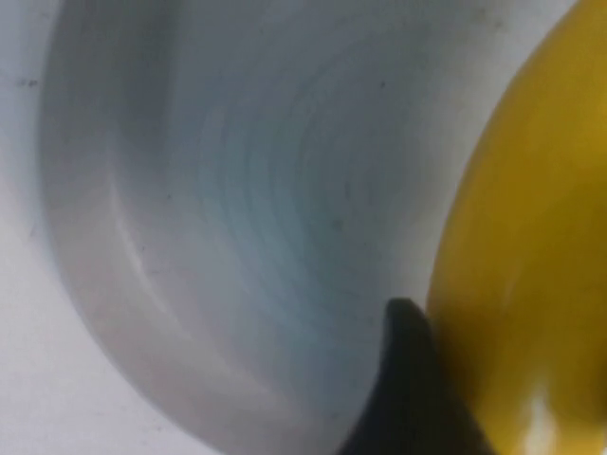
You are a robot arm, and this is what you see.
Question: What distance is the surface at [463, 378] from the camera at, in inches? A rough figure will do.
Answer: 4

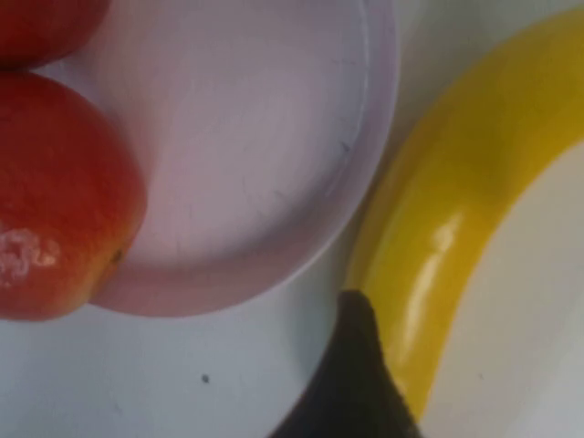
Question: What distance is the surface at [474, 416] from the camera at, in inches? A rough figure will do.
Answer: 8

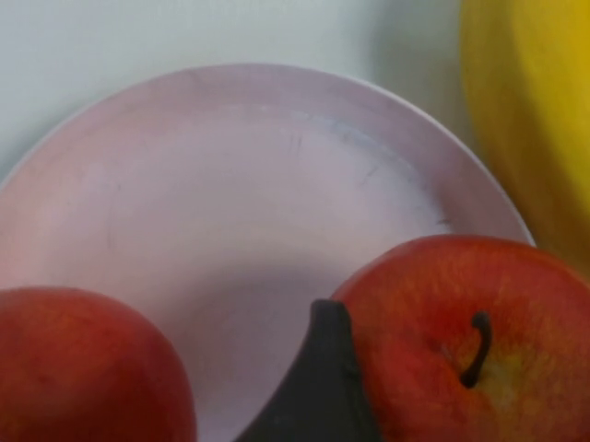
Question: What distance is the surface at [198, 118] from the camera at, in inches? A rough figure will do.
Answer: 7

